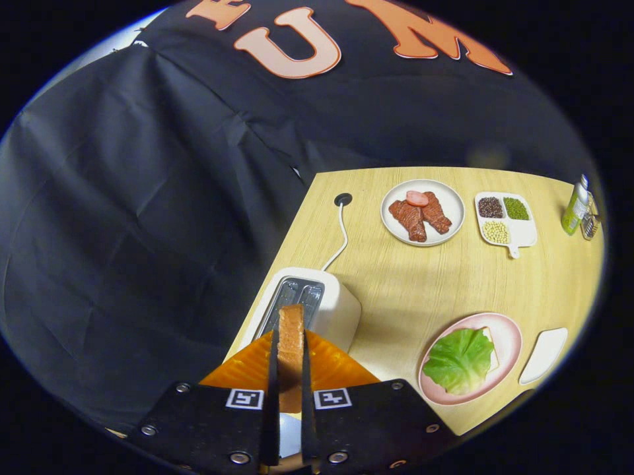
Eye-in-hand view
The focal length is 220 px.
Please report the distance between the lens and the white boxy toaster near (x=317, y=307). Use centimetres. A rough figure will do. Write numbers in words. Twenty-eight centimetres.
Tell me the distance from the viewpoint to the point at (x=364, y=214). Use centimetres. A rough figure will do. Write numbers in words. Fifty-six centimetres.
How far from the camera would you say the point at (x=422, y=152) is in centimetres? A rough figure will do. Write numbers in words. Sixty-one centimetres.
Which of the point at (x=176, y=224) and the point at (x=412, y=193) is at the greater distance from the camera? The point at (x=176, y=224).
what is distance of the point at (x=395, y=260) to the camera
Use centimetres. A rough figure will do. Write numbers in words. Forty-four centimetres.
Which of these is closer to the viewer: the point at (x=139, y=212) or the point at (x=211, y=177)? The point at (x=139, y=212).
